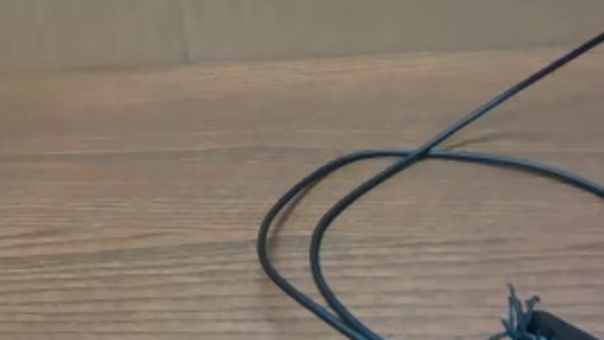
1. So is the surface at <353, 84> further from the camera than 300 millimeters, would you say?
yes
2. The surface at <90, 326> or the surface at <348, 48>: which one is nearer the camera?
the surface at <90, 326>
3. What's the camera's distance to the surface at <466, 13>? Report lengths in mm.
595 millimeters
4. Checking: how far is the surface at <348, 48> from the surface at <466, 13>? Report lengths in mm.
99 millimeters
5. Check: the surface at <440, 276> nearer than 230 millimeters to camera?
no
